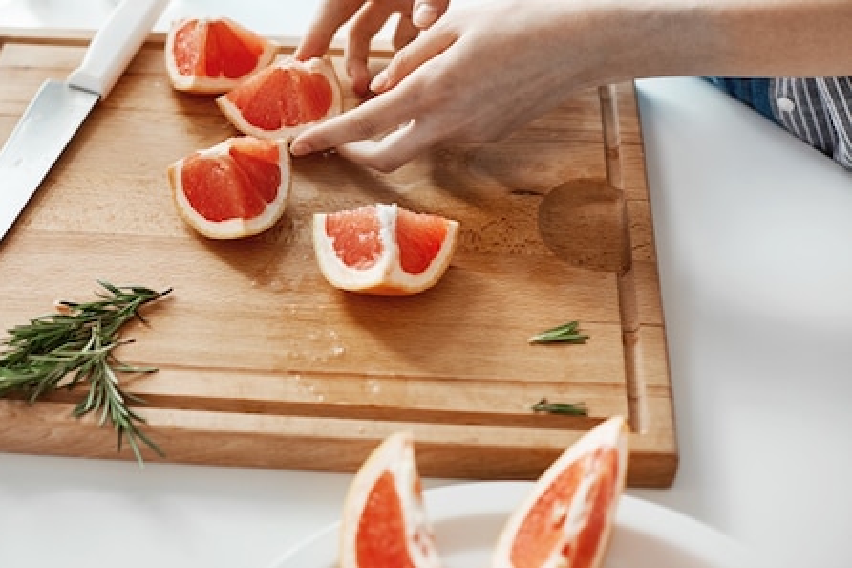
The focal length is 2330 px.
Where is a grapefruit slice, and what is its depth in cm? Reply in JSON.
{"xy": [383, 249], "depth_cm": 133.3}
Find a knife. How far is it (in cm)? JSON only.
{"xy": [46, 134], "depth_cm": 145.8}
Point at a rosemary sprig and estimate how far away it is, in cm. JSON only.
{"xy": [46, 368], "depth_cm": 128.3}
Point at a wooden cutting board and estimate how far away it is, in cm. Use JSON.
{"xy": [279, 305], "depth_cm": 133.3}
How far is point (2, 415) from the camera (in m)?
1.272
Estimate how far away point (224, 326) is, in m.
1.320
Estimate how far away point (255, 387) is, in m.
1.279
